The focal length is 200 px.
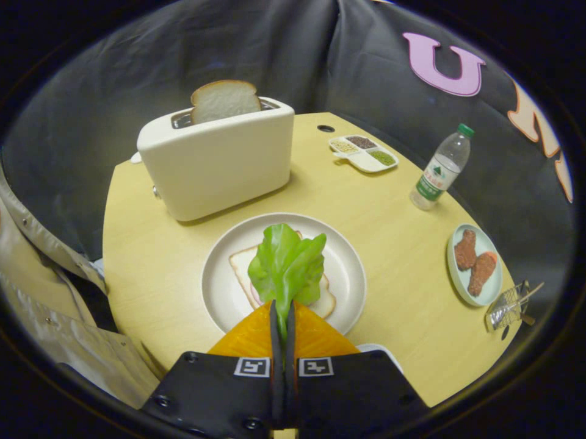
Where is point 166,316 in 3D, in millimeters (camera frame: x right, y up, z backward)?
(-164, -143, -192)

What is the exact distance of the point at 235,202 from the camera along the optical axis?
0.985ft

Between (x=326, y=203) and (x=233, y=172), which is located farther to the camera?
(x=326, y=203)

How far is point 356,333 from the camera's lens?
211mm

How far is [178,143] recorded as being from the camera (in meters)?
0.174

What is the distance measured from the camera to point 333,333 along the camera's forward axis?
0.300 feet

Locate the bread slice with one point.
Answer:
(242, 267)

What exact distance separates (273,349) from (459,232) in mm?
437

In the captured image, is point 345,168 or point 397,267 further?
point 345,168

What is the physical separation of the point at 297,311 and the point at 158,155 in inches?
8.53

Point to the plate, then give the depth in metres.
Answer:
[220, 292], 0.215 metres

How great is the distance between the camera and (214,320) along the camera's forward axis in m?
0.186

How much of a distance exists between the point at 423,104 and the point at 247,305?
734 millimetres

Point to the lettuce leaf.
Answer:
[287,266]

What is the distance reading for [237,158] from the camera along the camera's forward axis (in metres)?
0.238

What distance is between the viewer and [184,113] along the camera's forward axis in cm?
22.1

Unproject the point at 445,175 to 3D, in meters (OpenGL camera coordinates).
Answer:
(0.277, 0.095, -0.276)

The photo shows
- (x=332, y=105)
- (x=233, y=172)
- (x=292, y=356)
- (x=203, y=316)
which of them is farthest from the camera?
(x=332, y=105)

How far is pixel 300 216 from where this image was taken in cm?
27.3

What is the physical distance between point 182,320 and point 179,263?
0.093 meters
